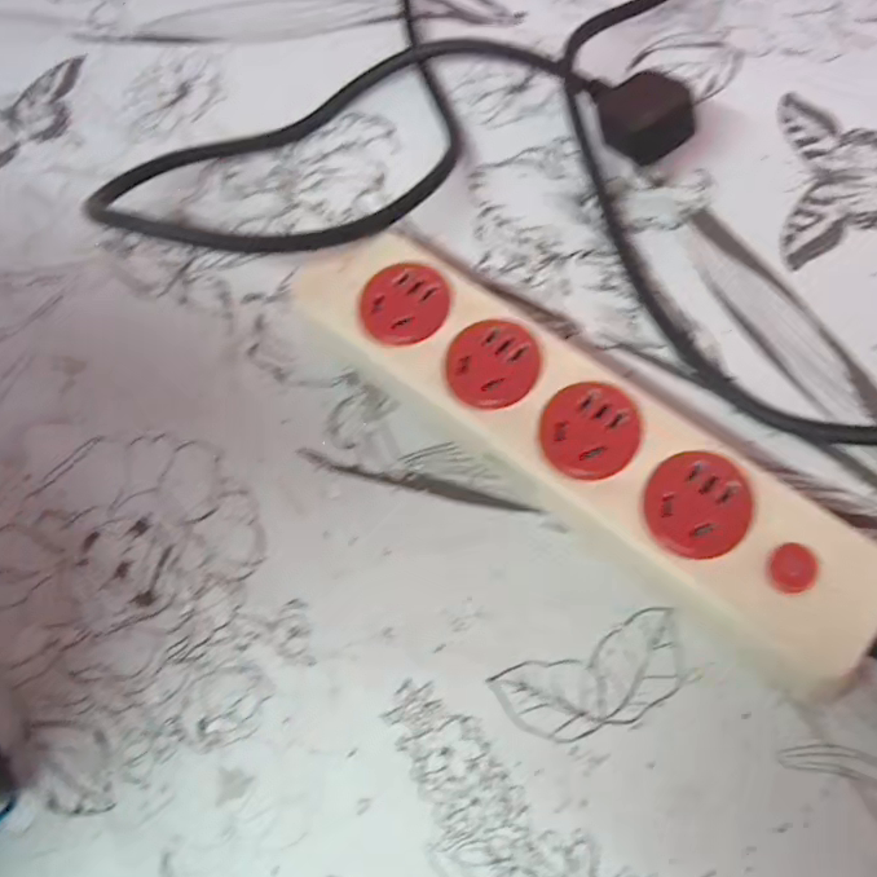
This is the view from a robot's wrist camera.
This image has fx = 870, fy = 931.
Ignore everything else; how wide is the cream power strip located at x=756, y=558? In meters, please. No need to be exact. That'd be about 0.05 meters.
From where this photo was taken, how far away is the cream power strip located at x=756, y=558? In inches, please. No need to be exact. Close to 11 inches.
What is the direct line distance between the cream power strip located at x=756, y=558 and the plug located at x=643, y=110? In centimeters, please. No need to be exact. The distance is about 19 centimeters.
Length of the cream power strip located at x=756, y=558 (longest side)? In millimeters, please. I make the cream power strip located at x=756, y=558 about 237 millimeters.
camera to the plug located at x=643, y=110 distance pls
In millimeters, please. Looks like 358 millimeters.
